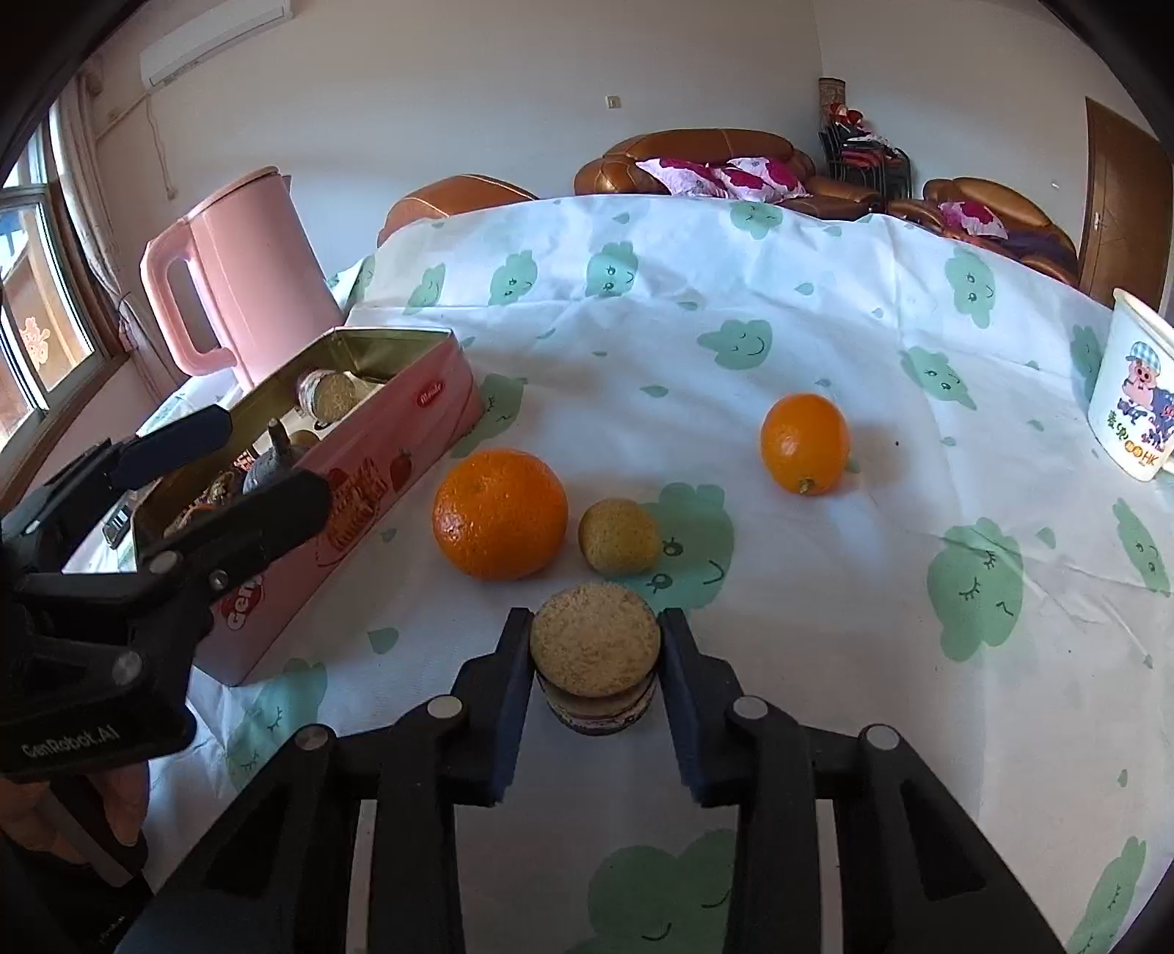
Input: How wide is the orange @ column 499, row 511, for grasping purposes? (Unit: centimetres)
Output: Approximately 4.5 cm.
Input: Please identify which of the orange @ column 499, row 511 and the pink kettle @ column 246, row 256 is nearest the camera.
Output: The orange.
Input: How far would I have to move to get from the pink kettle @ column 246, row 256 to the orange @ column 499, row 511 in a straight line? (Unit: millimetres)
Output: Approximately 402 mm.
